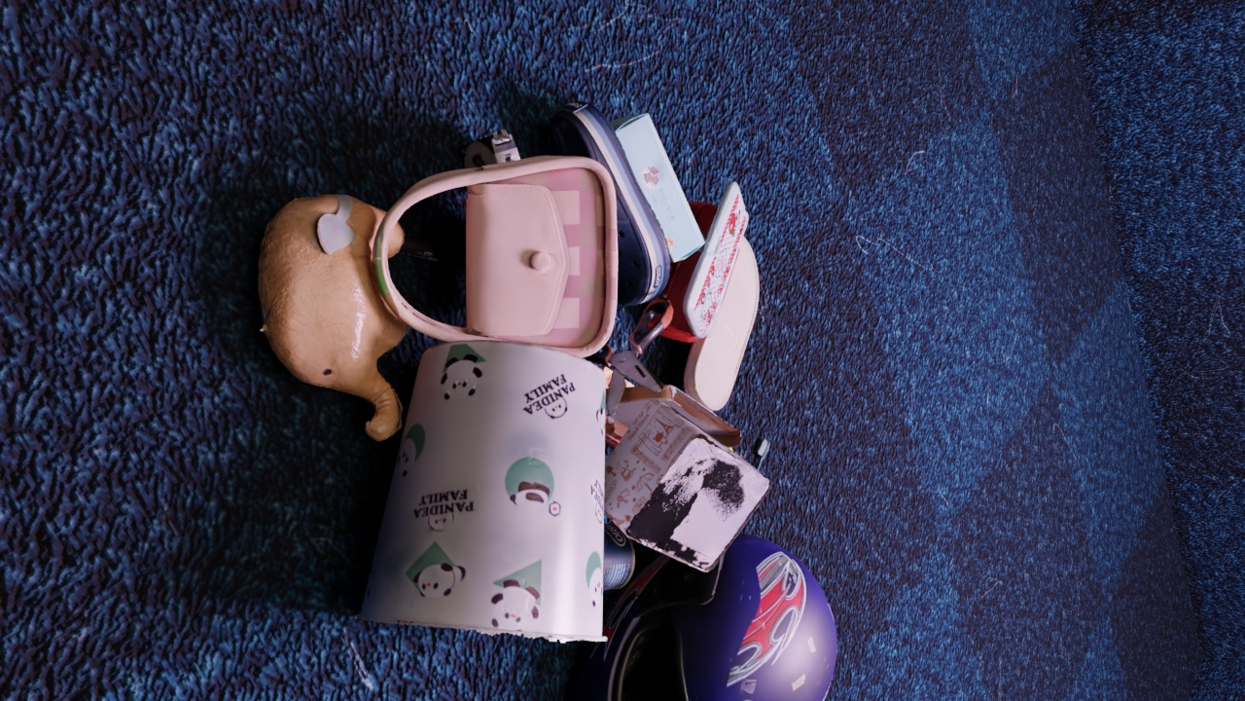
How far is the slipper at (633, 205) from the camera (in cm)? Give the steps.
Edges: (571, 103), (652, 298)
True size across the line of sight ≈ 24.3 cm
Apparent size = sqrt((652 - 571)^2 + (298 - 103)^2) = 211 px
Focal length ≈ 890 px
Depth = focal length * true size / apparent size = 890 * 24.3 / 211 = 102.5 cm
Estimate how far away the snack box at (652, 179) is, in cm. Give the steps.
Edges: (629, 118), (690, 256)
True size across the line of sight ≈ 17.9 cm
Apparent size = sqrt((690 - 629)^2 + (256 - 118)^2) = 151 px
Depth = focal length * true size / apparent size = 890 * 17.9 / 151 = 105.5 cm
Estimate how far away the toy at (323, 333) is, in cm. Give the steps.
Edges: (354, 198), (374, 440)
True size across the line of sight ≈ 22.1 cm
Apparent size = sqrt((374 - 354)^2 + (440 - 198)^2) = 243 px
Depth = focal length * true size / apparent size = 890 * 22.1 / 243 = 80.9 cm
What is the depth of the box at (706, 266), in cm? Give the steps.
Edges: (732, 181), (684, 341)
True size across the line of sight ≈ 21.1 cm
Apparent size = sqrt((732 - 684)^2 + (341 - 181)^2) = 167 px
Depth = focal length * true size / apparent size = 890 * 21.1 / 167 = 112.4 cm
